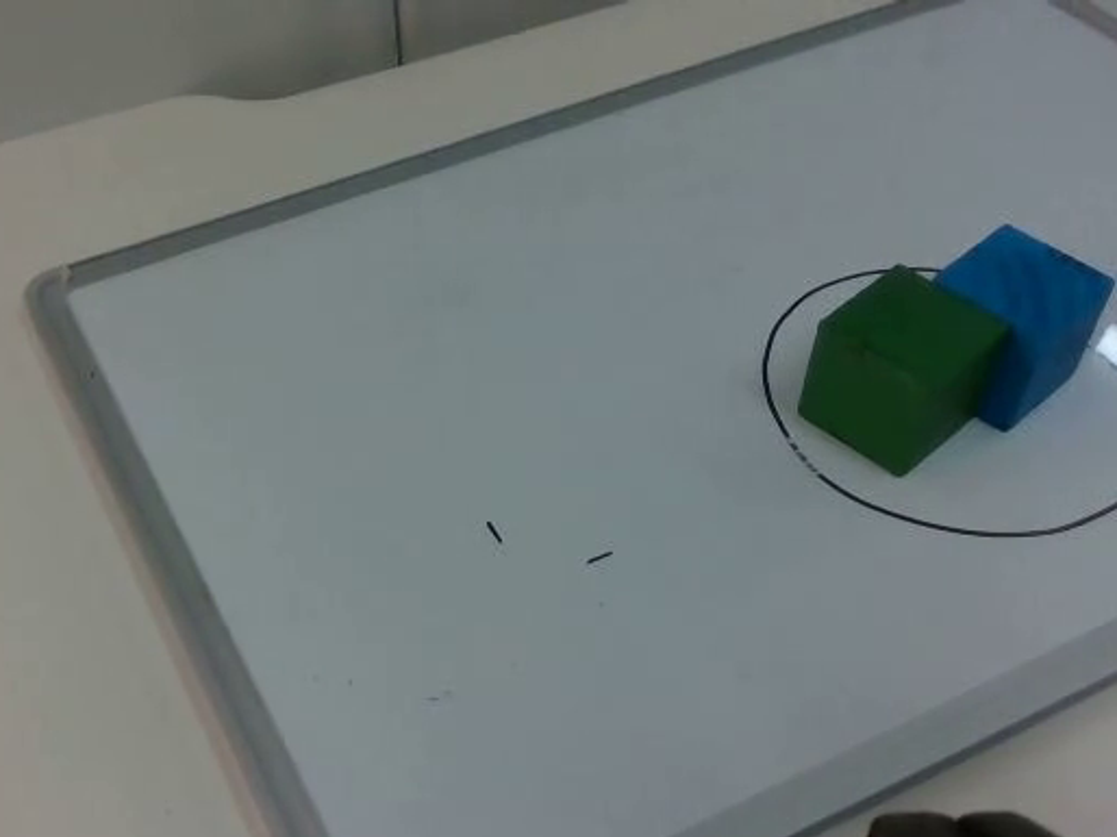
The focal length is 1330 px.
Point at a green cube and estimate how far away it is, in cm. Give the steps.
Pixel: (907, 353)
Edges: (852, 445), (943, 289)
Span in the image = √((943 - 852)² + (445 - 289)²) = 181 px
Actual span ≈ 6.6 cm
Distance from the camera = focal length · actual span / span in the image = 1330 · 6.6 / 181 = 48.5 cm
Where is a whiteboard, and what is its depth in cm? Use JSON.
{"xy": [370, 379], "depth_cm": 56.7}
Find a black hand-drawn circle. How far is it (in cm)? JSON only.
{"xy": [776, 414], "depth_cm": 54.0}
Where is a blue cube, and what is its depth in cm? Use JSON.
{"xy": [1046, 294], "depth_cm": 50.1}
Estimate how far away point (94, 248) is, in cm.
63.6
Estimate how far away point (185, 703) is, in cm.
46.2
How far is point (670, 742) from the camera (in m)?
0.44
